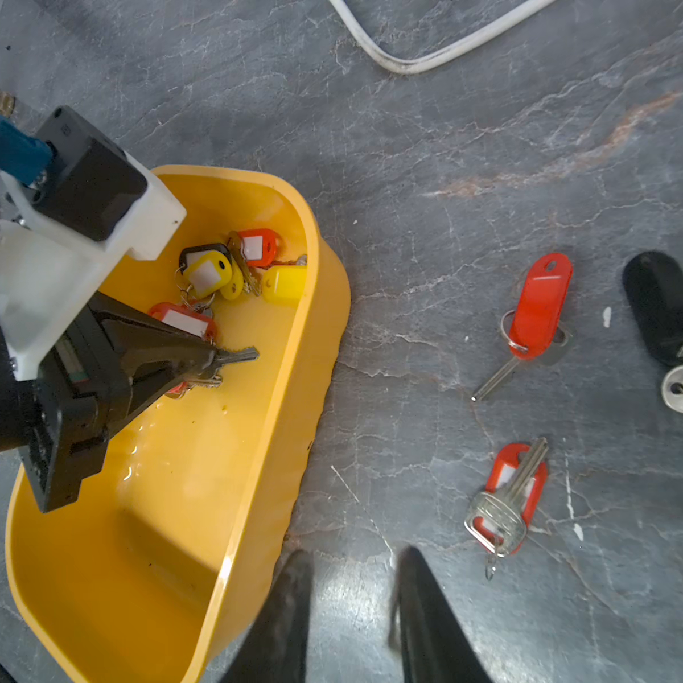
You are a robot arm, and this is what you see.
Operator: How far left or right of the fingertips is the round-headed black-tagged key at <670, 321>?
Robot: Probably 13.2 centimeters to the right.
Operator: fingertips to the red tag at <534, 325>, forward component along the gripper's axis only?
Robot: 9.6 centimeters.
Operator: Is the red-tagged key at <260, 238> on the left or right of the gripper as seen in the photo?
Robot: The answer is left.
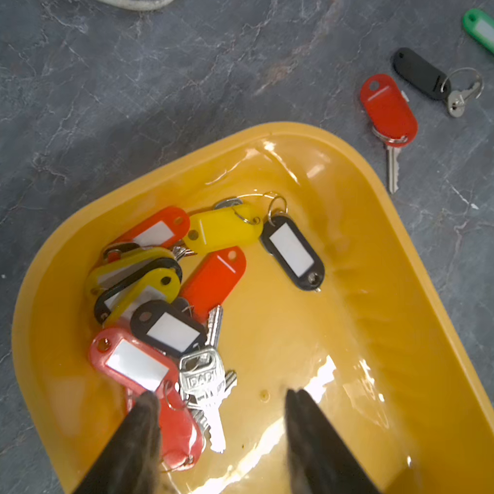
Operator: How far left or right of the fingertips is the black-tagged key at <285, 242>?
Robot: Probably 3.8 centimeters to the right.
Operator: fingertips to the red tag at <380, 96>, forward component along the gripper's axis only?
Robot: 16.7 centimeters.
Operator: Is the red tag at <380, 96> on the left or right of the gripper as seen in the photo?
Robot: The answer is right.
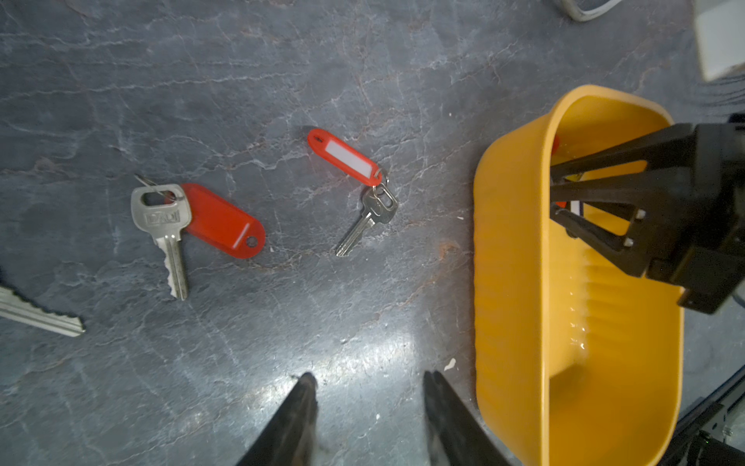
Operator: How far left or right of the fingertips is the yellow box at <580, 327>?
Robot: Probably 20.6 centimeters to the right.
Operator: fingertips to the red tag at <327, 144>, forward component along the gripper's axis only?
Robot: 9.4 centimeters.
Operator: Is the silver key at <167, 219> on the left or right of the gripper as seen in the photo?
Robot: The answer is left.
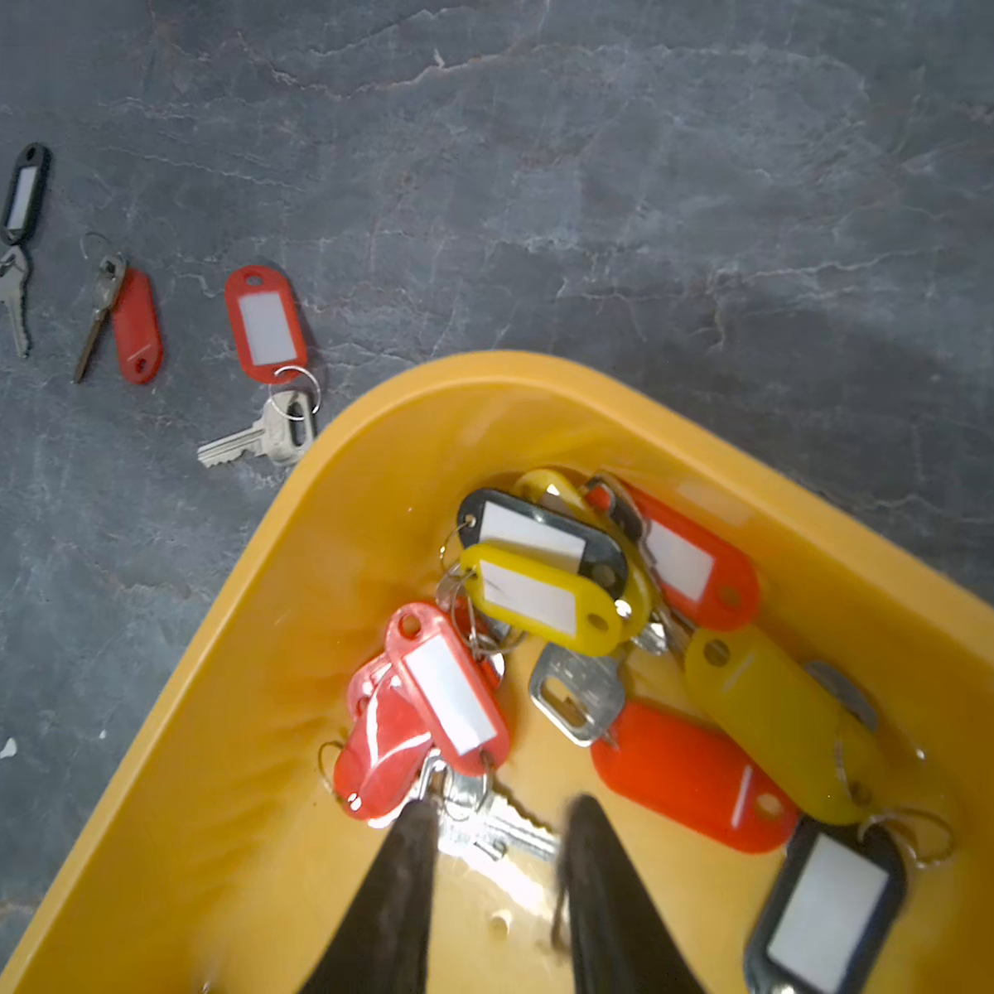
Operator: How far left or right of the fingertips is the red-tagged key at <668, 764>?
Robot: Probably 4.1 centimeters to the right.
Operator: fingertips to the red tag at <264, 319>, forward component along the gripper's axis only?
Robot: 13.8 centimeters.
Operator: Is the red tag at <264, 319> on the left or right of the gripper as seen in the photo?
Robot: The answer is left.
